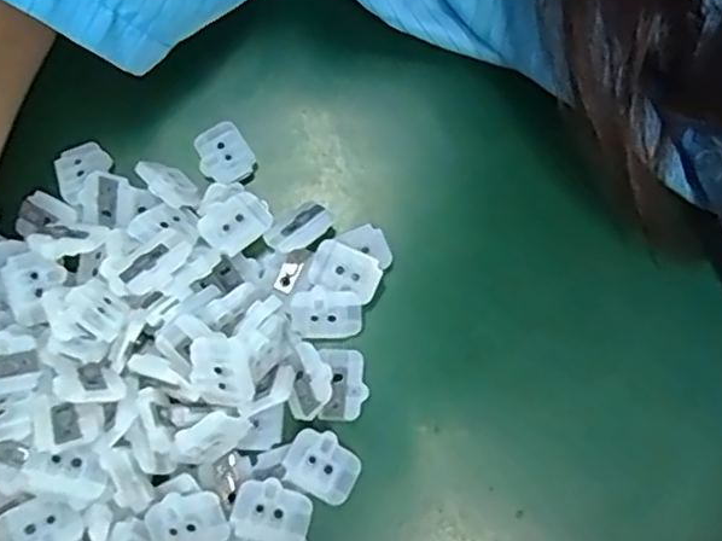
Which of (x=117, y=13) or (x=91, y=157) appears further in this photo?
(x=91, y=157)

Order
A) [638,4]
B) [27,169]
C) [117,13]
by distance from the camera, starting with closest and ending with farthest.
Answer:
[638,4] → [117,13] → [27,169]

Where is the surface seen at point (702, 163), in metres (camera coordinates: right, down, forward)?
(0.103, -0.032, 0.215)

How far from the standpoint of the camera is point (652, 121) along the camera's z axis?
209 millimetres

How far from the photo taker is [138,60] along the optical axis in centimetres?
22.9

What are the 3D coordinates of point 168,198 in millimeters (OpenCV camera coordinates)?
(-61, -23, 230)

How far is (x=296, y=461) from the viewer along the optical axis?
0.689 feet

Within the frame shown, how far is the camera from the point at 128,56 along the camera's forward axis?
0.224 meters

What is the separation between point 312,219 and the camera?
0.228m

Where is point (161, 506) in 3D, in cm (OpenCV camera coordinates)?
(-5.5, 6.5, 20.1)

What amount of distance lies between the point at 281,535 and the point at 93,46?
152 millimetres

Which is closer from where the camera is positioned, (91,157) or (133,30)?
(133,30)

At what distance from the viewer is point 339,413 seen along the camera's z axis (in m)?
0.220

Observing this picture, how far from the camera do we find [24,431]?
7.93 inches

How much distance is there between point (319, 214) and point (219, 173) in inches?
1.53

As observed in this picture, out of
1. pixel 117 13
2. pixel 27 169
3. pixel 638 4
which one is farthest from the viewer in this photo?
pixel 27 169

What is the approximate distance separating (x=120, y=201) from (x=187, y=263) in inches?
1.38

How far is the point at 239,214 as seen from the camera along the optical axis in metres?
0.229

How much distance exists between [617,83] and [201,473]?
0.163 m

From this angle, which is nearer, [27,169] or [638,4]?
[638,4]

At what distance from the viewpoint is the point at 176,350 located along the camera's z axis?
209mm

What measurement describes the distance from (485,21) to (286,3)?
0.080m

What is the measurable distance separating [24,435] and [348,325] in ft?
0.316
